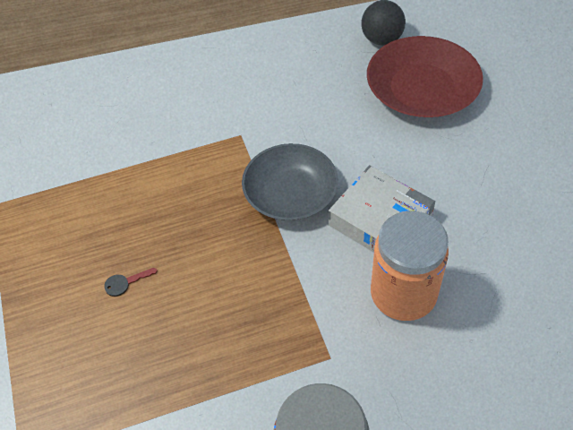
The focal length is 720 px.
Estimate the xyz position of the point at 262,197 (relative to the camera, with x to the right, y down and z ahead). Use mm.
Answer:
(-26, -19, 802)

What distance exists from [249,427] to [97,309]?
0.665 ft

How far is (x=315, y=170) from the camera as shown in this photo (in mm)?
817

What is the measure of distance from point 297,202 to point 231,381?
21.6 cm

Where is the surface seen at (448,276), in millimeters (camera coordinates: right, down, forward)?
(166, 63, 740)

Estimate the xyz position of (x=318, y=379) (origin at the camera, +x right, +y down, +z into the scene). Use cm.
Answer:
(3.0, 15.6, 68.3)

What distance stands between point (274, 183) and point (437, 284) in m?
0.23

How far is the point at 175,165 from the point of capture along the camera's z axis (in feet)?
2.76

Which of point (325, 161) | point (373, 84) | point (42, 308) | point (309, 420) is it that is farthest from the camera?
point (373, 84)

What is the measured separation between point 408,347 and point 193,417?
0.21 m

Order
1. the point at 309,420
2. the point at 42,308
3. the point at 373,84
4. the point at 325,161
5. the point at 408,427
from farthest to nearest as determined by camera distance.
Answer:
the point at 373,84 → the point at 325,161 → the point at 42,308 → the point at 408,427 → the point at 309,420

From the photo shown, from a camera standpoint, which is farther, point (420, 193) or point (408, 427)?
point (420, 193)

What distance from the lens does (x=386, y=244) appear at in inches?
25.35

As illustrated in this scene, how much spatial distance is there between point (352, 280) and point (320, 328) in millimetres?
63

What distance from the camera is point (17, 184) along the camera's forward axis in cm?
83.6

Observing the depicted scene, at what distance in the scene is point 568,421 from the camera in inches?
25.54

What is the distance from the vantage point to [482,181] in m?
0.81

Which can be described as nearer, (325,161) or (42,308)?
(42,308)

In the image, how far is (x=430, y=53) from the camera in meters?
0.91

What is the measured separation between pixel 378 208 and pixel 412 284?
5.16 inches

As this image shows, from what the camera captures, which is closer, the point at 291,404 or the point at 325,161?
the point at 291,404

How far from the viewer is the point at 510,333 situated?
27.58 inches

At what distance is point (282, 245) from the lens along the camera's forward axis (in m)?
0.77
